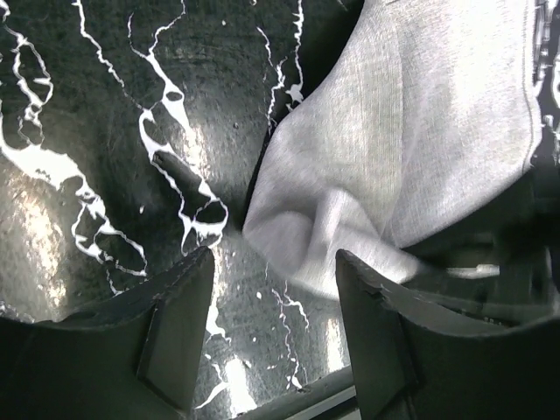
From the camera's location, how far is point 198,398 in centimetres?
20.5

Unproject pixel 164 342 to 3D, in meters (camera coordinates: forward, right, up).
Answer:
(0.084, -0.029, -0.032)

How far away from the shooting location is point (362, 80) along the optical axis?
0.187 m

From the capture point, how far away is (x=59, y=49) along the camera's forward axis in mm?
140

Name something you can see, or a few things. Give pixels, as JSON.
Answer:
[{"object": "napkin", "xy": [402, 140]}]

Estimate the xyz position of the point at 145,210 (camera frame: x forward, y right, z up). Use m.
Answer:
(0.169, -0.067, 0.001)

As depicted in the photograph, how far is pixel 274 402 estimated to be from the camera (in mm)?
233

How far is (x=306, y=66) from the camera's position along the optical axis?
0.189 m

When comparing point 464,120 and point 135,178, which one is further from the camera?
point 464,120

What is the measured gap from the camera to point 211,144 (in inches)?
6.93

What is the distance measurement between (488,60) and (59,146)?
0.254m

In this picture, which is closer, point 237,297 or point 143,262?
point 143,262

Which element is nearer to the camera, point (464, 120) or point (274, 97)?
point (274, 97)

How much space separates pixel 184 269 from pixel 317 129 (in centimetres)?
11.1

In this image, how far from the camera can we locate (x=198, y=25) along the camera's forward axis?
161 mm

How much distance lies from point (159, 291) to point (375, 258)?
131 mm

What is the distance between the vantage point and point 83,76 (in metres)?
0.146

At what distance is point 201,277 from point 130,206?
68 millimetres
